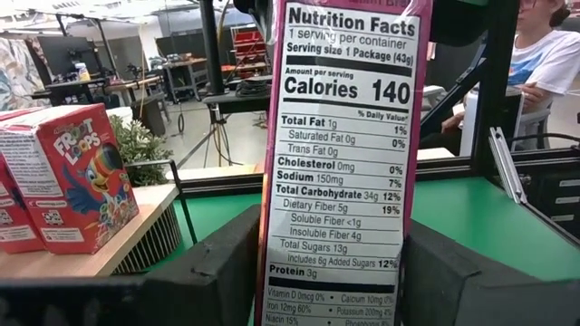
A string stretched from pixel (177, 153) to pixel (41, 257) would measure 133.6 inches.
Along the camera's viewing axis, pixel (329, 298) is 3.1 inches out.
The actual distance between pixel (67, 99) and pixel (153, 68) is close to 54.7 inches.
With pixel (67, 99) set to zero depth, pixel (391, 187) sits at -137.4 inches.
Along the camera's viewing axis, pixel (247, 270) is 3.1 inches out.
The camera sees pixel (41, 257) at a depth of 10.1 inches.
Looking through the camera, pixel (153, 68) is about 181.5 inches away.
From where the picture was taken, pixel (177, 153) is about 135.7 inches away.
